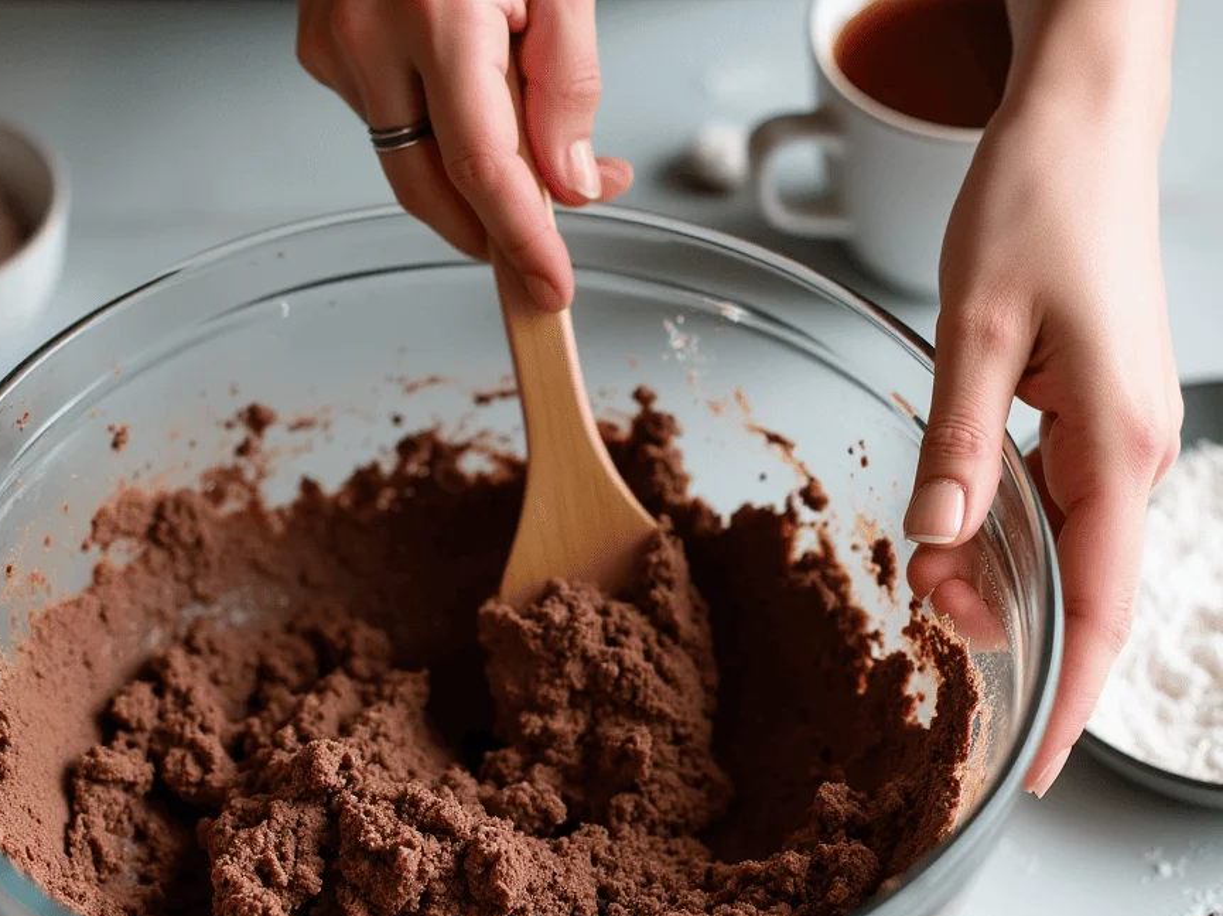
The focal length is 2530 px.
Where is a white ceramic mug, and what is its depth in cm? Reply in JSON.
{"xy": [873, 134], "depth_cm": 67.7}
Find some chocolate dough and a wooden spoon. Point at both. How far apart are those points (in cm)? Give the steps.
Chocolate dough: pixel (465, 741), depth ~ 60.3 cm
Wooden spoon: pixel (562, 454), depth ~ 58.2 cm
Offset in the image plane ~ 7.1 cm
Depth offset = 60.3 - 58.2 = 2.1 cm
Distance = sqrt(offset in the image plane**2 + depth offset**2) = sqrt(7.1**2 + 2.1**2) = 7.4 cm
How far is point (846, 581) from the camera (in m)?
0.59
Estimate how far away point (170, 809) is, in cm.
57.4
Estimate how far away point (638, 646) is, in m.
0.57
